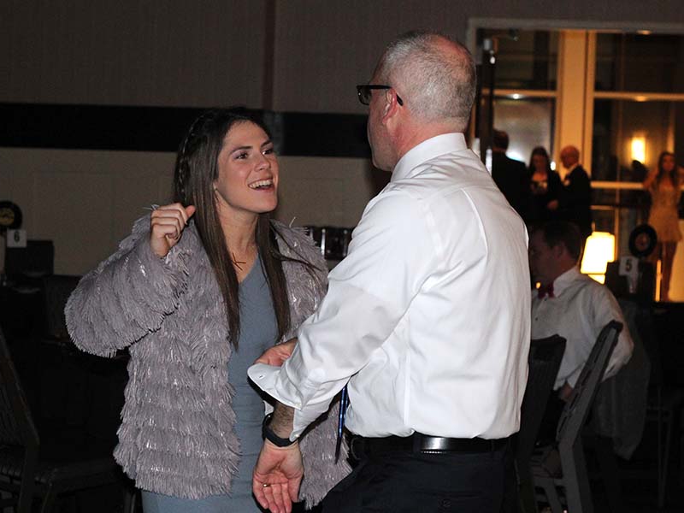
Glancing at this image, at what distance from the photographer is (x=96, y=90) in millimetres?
9464

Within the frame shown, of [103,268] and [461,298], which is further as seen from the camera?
[103,268]

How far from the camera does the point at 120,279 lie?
2364 mm

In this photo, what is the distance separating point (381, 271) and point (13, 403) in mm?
2179

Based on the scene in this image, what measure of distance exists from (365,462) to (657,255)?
10.5 metres

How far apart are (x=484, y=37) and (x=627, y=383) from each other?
4.66m

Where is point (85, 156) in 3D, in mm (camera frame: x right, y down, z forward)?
(-2298, -902, 9660)

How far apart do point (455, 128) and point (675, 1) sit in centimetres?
771

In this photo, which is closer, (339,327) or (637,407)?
(339,327)

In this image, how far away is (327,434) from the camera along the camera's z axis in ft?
8.23

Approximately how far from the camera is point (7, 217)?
25.9ft

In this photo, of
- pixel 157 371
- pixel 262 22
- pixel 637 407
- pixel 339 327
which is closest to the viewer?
pixel 339 327

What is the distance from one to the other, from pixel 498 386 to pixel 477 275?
21cm

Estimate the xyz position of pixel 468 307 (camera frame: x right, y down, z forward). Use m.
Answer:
(0.23, 0.09, 1.96)

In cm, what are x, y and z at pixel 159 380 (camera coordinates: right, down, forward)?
(-40, 27, 236)

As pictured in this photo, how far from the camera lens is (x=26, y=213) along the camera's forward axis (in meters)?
9.63

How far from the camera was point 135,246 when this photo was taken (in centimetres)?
242

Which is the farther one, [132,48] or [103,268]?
[132,48]

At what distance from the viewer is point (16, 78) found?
31.4ft

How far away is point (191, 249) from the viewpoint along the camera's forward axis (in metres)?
2.47

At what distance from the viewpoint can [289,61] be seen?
9446 mm

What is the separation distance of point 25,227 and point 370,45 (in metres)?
3.47

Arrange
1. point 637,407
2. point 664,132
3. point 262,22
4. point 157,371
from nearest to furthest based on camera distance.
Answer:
1. point 157,371
2. point 637,407
3. point 262,22
4. point 664,132
